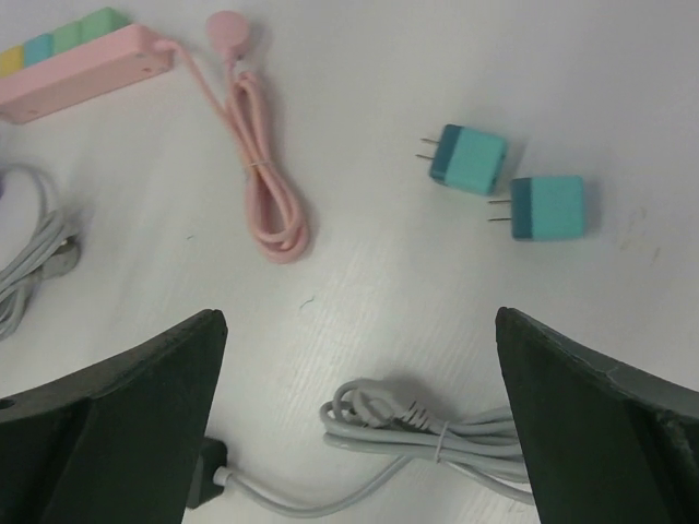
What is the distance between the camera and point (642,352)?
Its depth is about 30.1 centimeters.
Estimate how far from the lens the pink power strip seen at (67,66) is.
Close to 46.2 centimeters.
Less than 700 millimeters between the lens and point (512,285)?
yes
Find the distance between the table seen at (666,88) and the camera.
The camera is 30.8 centimeters from the table seen at (666,88).
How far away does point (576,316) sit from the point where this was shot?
Around 31.7 centimeters.
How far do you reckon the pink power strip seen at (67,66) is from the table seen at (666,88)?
They're about 51.5 centimeters apart.
